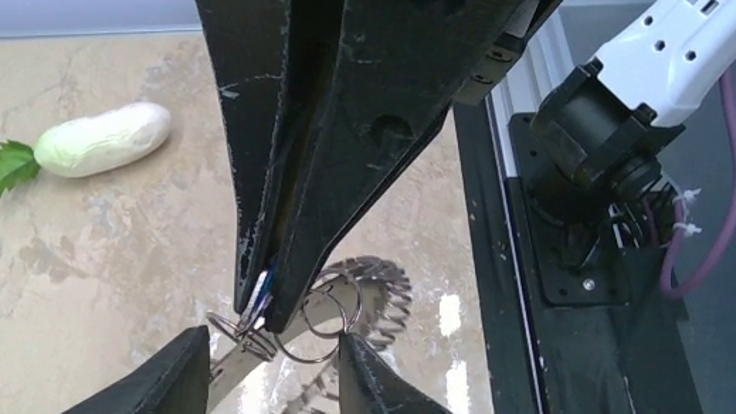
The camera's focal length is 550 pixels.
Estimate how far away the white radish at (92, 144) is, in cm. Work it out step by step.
True size ≈ 12.7 cm
Edges: (36, 160), (170, 123)
Apparent size = sqrt((170 - 36)^2 + (160 - 123)^2) = 139 px
Depth = focal length * true size / apparent size = 550 * 12.7 / 139 = 50.3 cm
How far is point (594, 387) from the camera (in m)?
0.42
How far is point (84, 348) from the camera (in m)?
0.47
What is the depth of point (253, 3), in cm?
8.7
